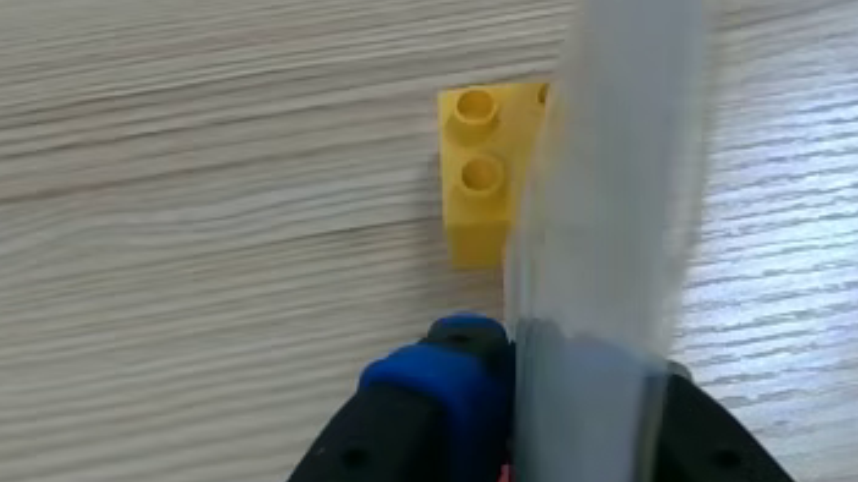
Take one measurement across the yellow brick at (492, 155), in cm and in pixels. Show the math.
True size ~ 3.5 cm
Edge pixels: (492, 84), (492, 265)
Size in pixels = 265 - 84 = 181 px
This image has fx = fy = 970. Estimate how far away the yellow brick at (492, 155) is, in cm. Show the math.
Distance from the camera = focal length * true size / size in pixels = 970 * 3.5 / 181 = 18.8 cm
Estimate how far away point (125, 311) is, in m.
0.203
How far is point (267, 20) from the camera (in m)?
0.230
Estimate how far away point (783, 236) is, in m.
0.195
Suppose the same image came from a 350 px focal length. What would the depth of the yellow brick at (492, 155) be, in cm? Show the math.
Distance from the camera = focal length * true size / size in pixels = 350 * 3.5 / 181 = 6.8 cm
